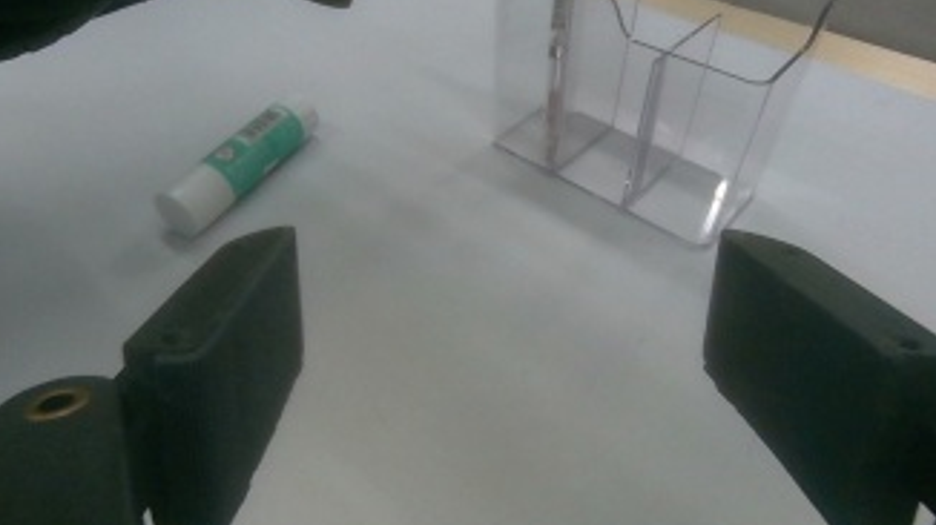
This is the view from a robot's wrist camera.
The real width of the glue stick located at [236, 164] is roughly 1.0 in.
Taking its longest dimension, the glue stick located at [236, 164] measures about 3.7 in.
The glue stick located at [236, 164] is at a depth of 11.8 in.
